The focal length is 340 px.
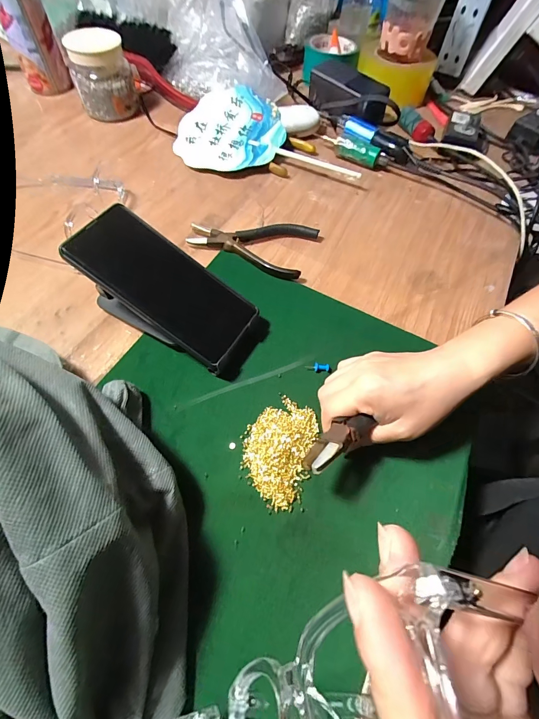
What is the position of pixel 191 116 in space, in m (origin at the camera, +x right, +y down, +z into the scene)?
(-0.116, -0.362, 0.508)

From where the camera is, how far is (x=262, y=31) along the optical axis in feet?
1.993

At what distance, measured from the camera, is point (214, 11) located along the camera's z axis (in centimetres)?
51.7

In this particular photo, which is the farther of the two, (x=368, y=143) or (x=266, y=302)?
(x=368, y=143)

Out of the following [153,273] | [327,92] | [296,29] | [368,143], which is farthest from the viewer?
[296,29]

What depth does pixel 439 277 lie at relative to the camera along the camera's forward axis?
39.1cm

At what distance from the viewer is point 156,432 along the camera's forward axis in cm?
28.7

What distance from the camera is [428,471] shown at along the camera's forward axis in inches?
10.83

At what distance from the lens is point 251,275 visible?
37.5cm

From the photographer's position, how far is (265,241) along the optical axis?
0.404 m

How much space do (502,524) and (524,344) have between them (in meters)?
0.185

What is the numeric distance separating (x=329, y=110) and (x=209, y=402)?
511mm

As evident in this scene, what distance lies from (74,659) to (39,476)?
8.2cm

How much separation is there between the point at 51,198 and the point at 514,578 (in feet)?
1.799

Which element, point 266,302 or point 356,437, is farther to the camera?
point 266,302

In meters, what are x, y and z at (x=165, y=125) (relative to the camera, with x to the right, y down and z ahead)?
(-0.172, -0.388, 0.565)

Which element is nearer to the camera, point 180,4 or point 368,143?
point 368,143

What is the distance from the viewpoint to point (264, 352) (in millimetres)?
332

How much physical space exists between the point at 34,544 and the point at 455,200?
0.554 meters

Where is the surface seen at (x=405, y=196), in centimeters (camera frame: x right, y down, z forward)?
(18.5, -22.1, 46.2)

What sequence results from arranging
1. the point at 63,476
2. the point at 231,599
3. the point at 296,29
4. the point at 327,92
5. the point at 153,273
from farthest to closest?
the point at 296,29 > the point at 327,92 > the point at 153,273 > the point at 231,599 > the point at 63,476

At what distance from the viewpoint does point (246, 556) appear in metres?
0.243

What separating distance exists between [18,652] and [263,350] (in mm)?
252
